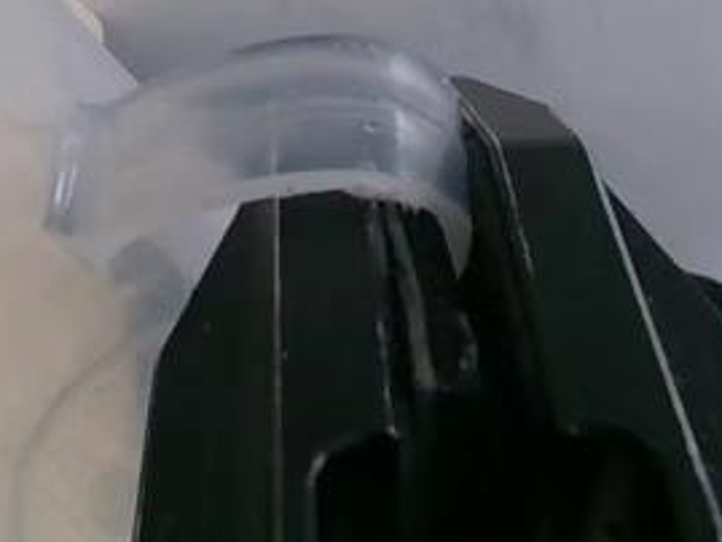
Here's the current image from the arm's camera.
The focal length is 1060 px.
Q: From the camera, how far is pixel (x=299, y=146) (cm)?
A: 7.3 cm or so.
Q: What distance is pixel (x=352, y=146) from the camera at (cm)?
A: Estimated at 7.3 cm.
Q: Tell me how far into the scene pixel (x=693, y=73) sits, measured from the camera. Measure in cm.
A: It's about 87.6 cm away.
